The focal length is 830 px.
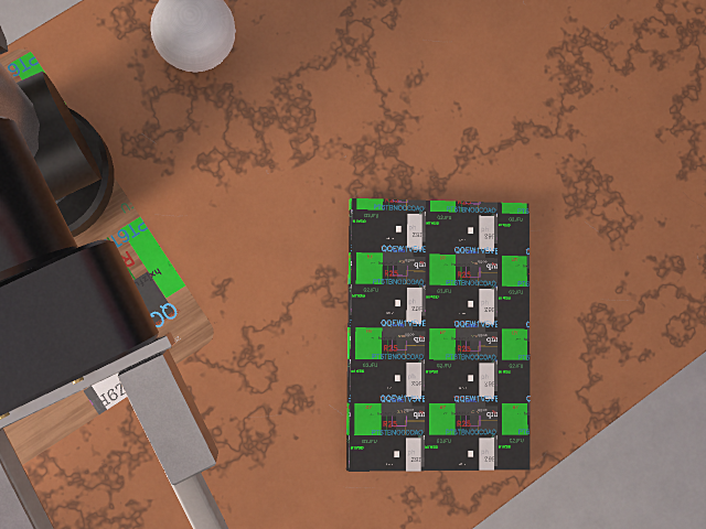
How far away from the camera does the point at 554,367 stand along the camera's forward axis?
2.359 feet

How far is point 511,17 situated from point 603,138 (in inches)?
5.31

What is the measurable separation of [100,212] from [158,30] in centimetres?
15.1

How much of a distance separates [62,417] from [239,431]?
142mm

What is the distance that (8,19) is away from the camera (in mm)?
1346

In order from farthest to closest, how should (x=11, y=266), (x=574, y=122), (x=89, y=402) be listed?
(x=574, y=122), (x=89, y=402), (x=11, y=266)

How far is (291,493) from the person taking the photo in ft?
2.249

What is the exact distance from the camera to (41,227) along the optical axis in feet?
1.164

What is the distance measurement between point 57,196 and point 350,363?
10.36 inches

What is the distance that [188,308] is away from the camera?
0.685 metres

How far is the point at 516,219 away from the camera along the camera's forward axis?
714 millimetres

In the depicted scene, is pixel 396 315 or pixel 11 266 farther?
pixel 396 315

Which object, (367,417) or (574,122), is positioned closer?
(367,417)

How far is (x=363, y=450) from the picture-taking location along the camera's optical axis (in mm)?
685

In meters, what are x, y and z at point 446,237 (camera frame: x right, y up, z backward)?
(0.079, 0.023, -0.706)

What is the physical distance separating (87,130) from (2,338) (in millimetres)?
339

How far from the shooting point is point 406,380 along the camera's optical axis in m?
0.693

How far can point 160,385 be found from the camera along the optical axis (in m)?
0.370

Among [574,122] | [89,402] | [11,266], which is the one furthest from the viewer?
[574,122]

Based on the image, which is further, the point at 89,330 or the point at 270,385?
the point at 270,385

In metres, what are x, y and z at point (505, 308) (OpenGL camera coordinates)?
(0.130, -0.037, -0.708)

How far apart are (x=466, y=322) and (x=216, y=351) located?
0.686ft

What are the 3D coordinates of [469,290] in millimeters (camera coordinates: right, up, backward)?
(98, -22, -705)
